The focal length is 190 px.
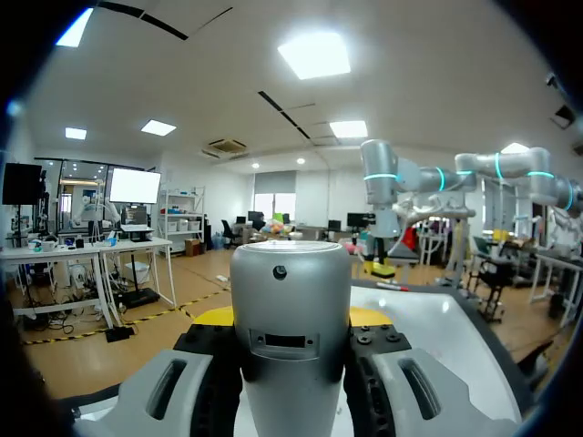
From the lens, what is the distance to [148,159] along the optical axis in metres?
4.06

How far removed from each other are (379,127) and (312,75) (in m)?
1.75

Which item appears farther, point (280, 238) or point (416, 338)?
point (280, 238)

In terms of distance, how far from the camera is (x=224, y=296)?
2.23m

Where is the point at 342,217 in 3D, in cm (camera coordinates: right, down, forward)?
(127.8, -22.2, 524.9)

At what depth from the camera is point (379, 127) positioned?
2791 millimetres

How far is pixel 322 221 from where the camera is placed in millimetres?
5470

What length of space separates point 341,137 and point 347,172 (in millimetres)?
1692

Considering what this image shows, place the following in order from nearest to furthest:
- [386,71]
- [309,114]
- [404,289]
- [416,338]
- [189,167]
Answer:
[416,338] < [404,289] < [386,71] < [309,114] < [189,167]

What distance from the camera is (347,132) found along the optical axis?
313.8 cm

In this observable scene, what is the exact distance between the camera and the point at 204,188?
4.66 metres

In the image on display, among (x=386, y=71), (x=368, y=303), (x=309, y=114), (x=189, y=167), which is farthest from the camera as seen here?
(x=189, y=167)

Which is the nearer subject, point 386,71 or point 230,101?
point 386,71

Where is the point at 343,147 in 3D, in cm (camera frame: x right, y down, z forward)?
(101.6, -163.8, 377.8)

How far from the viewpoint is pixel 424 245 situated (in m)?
3.95

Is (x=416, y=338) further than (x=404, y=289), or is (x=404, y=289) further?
(x=404, y=289)

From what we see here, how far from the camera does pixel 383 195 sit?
48.5 centimetres

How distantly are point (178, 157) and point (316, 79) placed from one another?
4021 mm

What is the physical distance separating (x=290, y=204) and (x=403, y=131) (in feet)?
12.52

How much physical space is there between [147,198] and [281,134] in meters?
2.69

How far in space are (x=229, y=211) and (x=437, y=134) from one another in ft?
19.18

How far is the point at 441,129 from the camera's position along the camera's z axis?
227.9 cm

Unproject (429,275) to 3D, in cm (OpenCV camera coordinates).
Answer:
(264.2, 99.6, 306.4)
